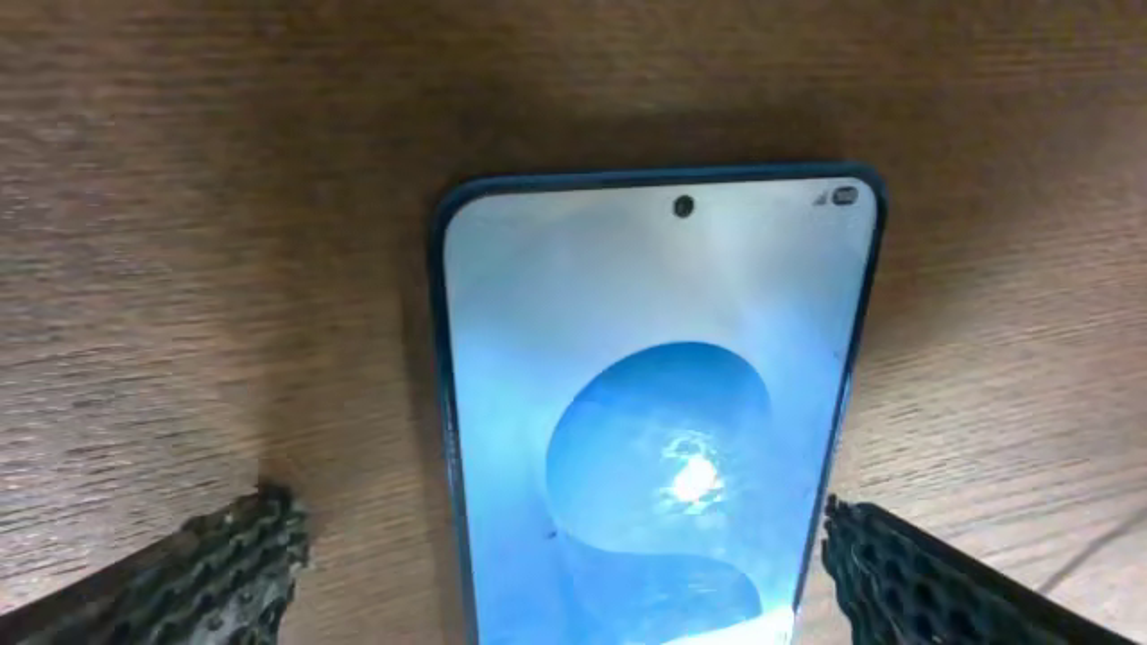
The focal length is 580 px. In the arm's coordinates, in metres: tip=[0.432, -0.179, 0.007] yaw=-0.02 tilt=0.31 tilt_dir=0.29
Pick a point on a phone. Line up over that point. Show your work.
Phone: at (651, 292)
Where the gripper would land: (556, 500)
Error right in the image: about 0.014 m
Error up in the image: about 0.038 m
Image right, in the arm's axes = (cos(yaw), sin(yaw)) = (cos(-0.02), sin(-0.02)) = (1.000, -0.020)
Image up, in the arm's axes = (-sin(yaw), cos(yaw)) = (0.020, 1.000)
Move = error right * image right + error up * image up = 0.014 * (1.000, -0.020) + 0.038 * (0.020, 1.000) = (0.015, 0.038) m
New position = tip + move = (0.432, -0.179) + (0.015, 0.038) = (0.447, -0.141) m
Distance to move = sqrt(0.015^2 + 0.038^2) = 0.041 m
Lined up before the move (within 0.02 m)? 0.041 >= 0.02, so no
